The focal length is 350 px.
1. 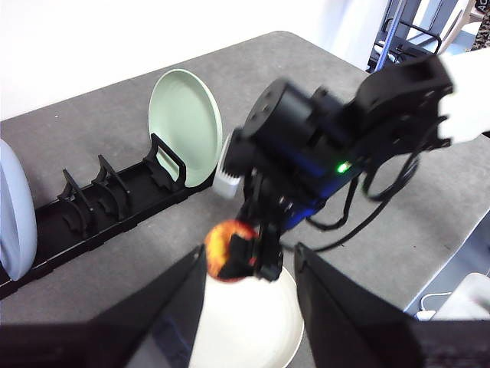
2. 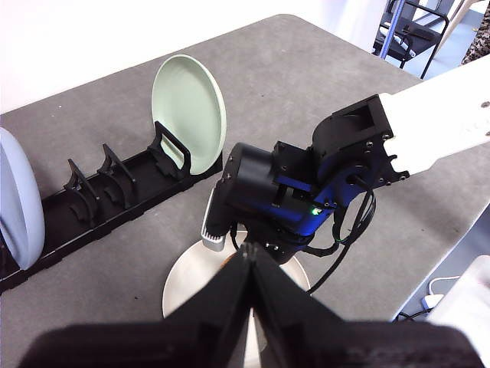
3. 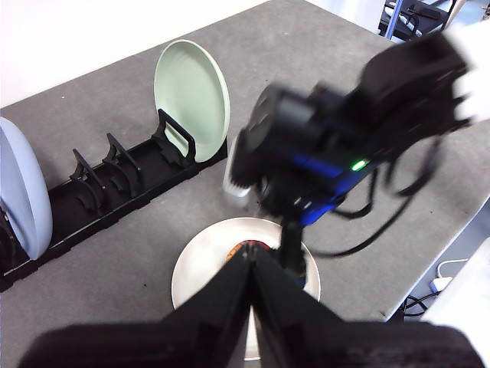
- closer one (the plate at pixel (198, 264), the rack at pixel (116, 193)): the plate
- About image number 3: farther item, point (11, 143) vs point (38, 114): point (38, 114)
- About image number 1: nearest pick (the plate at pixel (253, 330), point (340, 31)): the plate at pixel (253, 330)
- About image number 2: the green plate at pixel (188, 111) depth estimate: 620 millimetres
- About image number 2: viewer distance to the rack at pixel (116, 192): 588 millimetres
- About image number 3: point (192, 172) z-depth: 617 millimetres
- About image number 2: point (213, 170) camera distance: 646 millimetres
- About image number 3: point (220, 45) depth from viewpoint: 909 millimetres
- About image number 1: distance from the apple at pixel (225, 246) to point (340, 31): 1334 millimetres
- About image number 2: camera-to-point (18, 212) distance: 508 millimetres
